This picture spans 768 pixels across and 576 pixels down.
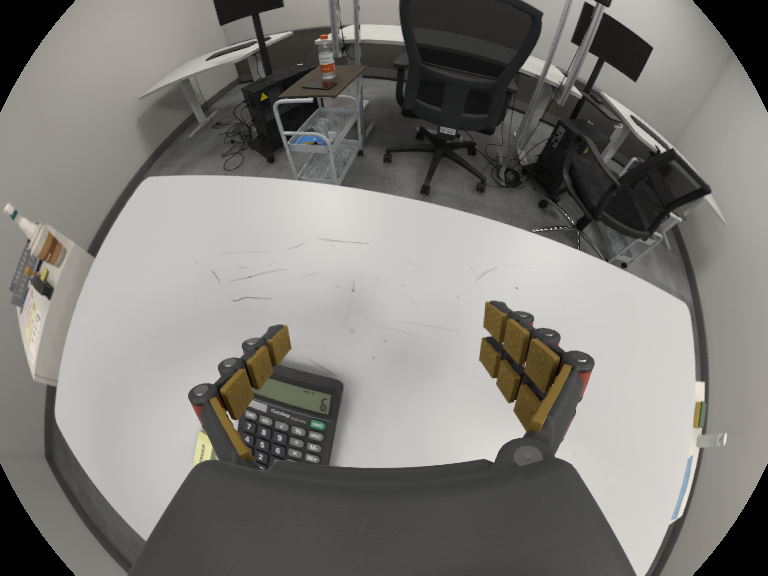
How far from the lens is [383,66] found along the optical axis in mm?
1910

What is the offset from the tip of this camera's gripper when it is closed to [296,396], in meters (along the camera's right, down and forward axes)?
(-0.097, 0.088, 0.085)

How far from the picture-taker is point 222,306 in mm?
314

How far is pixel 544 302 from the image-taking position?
1.061 ft

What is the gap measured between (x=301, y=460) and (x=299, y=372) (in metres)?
0.10

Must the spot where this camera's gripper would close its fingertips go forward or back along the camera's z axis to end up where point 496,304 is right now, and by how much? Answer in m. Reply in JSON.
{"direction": "back", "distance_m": 0.018}

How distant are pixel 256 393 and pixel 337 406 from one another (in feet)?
0.32

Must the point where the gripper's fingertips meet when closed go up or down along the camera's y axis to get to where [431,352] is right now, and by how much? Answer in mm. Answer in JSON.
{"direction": "down", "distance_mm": 46}

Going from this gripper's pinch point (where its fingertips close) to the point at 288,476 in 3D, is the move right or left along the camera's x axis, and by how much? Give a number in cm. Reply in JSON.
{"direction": "left", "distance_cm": 2.2}

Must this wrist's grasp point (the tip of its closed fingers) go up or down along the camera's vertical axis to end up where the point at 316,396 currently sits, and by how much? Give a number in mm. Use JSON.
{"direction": "down", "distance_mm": 85}

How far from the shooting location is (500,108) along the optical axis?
79.3 cm

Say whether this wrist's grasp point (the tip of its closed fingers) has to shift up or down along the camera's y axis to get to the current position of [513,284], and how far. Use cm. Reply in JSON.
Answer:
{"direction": "up", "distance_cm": 3.7}

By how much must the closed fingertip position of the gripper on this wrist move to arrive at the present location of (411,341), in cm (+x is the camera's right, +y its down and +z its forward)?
(3.2, 3.3, 13.6)

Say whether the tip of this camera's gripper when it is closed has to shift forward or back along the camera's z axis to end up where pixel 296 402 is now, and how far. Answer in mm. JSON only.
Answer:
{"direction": "forward", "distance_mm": 84}

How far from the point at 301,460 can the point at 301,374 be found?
10.3 cm

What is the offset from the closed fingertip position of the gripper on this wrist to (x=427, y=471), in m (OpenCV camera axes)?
(0.009, 0.009, -0.120)

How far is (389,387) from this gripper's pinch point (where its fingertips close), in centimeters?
14.2

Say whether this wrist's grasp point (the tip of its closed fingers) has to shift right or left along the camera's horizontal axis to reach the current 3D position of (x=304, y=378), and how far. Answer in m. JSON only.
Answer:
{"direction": "left", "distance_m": 0.087}

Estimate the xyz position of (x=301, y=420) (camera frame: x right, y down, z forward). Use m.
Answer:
(-0.091, 0.147, 0.246)

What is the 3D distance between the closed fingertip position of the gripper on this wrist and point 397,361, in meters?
0.14
